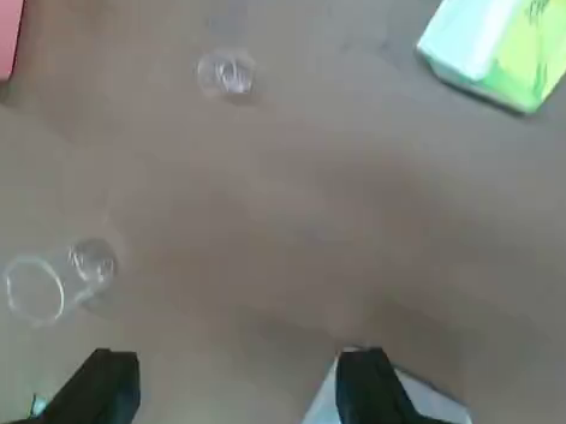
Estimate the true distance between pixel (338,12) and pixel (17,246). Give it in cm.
49.4 cm.

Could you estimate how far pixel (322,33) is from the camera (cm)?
43.0 cm.

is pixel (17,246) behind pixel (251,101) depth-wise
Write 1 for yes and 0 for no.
1

